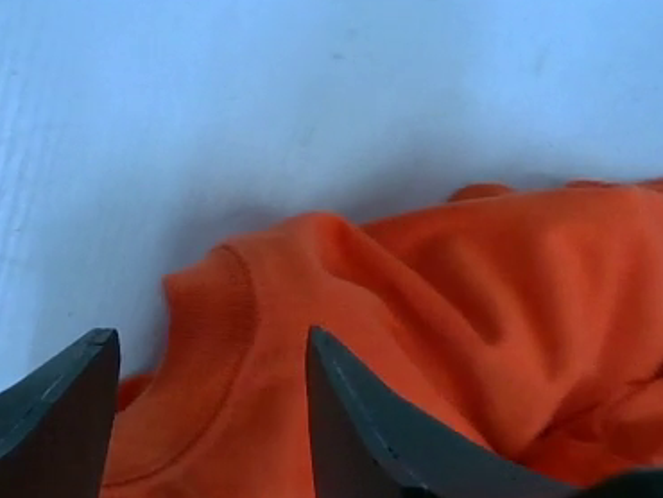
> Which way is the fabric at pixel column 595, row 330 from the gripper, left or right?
Right
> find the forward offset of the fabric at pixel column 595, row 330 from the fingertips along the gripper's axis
1.6 in
